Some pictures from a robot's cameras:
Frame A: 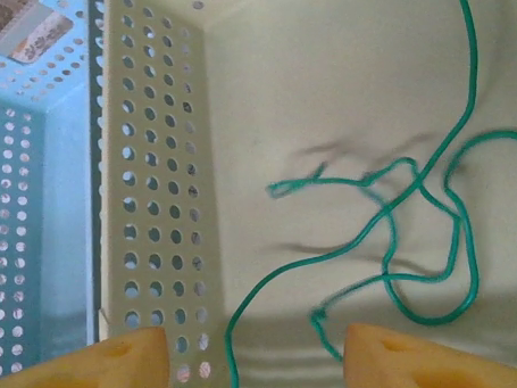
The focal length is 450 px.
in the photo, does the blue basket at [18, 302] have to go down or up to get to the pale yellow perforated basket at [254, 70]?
Up
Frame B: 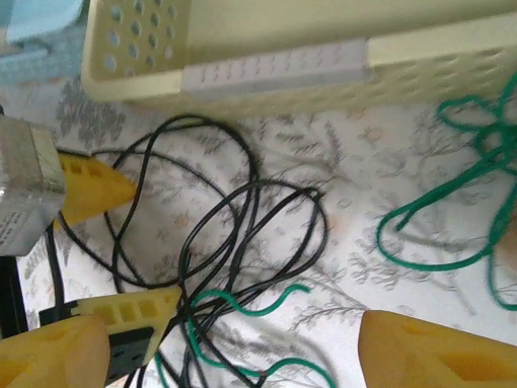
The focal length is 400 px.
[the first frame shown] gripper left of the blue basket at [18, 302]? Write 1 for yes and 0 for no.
0
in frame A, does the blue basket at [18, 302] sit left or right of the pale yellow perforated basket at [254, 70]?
Left
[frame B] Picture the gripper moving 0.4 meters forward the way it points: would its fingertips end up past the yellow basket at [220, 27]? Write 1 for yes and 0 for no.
1
